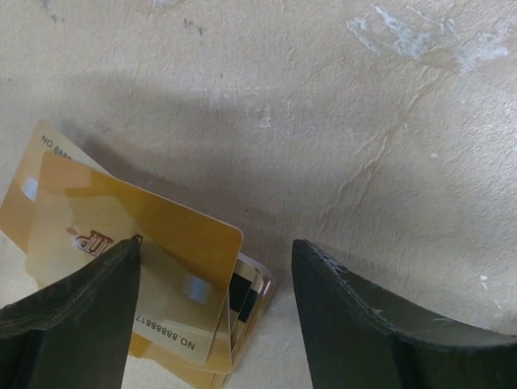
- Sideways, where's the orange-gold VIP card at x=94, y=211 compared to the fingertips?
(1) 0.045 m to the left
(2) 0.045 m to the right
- (1)
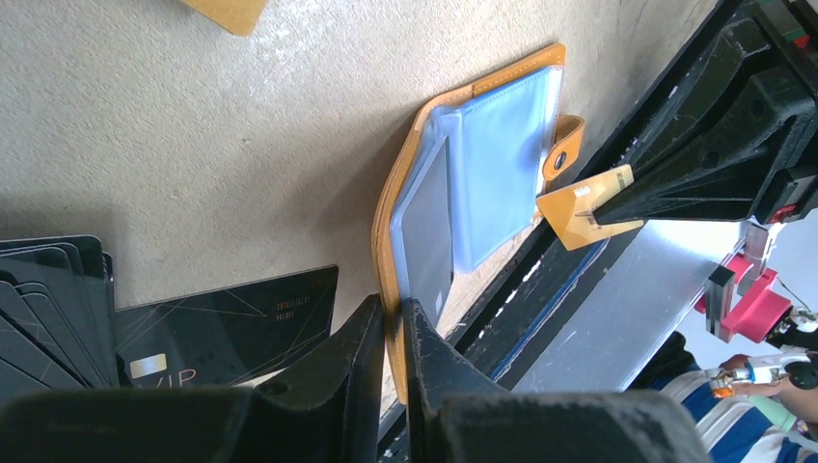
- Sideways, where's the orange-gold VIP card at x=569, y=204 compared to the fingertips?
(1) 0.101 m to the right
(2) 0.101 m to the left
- (1)
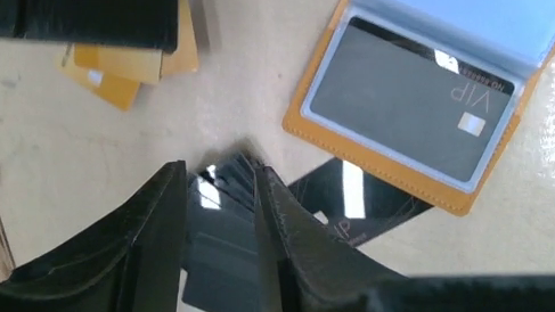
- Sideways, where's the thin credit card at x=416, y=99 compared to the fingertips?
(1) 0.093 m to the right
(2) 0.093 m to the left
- (1)
